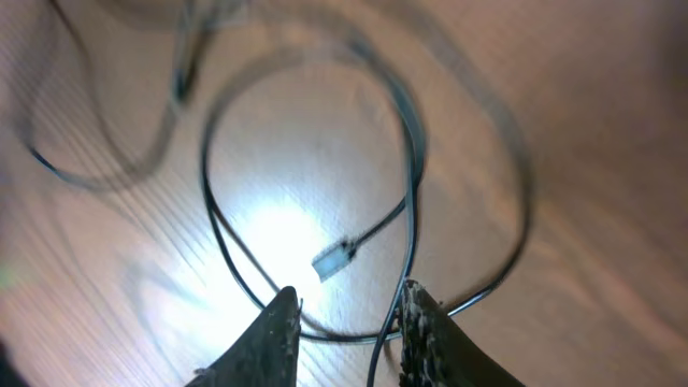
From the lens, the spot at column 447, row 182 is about 22 centimeters away.
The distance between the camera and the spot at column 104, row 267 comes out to 28 centimeters.
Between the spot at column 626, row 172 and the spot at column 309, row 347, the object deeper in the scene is the spot at column 309, row 347.
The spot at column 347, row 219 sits 24 centimeters from the camera.
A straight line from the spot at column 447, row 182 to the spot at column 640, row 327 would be 14 centimeters long.
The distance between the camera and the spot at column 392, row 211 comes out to 23 centimeters.
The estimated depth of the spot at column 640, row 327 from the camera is 20 centimeters.
